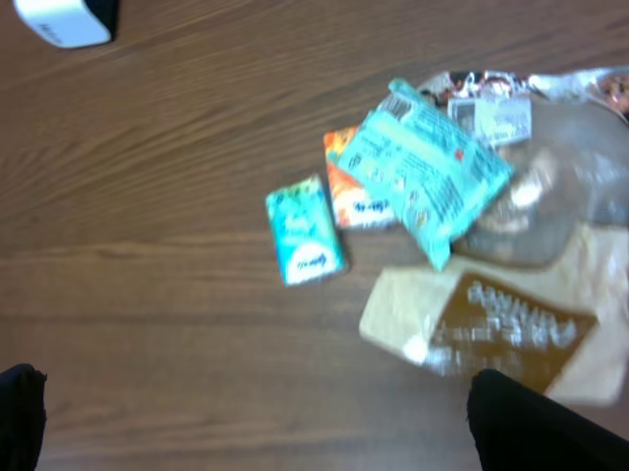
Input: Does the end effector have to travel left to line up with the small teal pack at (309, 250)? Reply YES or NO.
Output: NO
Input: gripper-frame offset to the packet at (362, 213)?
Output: 7.0 centimeters right, 4.7 centimeters down and 22.4 centimeters forward
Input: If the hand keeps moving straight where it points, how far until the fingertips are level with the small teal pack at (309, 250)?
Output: Roughly 22.0 centimeters
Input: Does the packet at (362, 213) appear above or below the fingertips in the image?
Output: Above
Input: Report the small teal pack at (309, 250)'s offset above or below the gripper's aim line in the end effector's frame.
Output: 7.6 centimeters down
